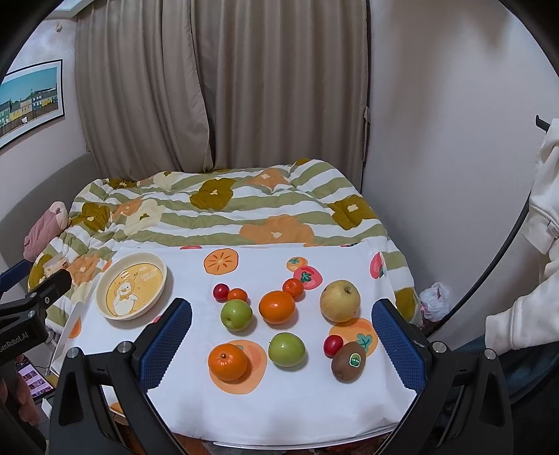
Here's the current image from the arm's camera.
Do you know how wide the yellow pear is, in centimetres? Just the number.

6.9

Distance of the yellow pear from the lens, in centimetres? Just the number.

32.3

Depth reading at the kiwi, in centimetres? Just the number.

25.5

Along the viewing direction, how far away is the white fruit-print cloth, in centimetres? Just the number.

25.1

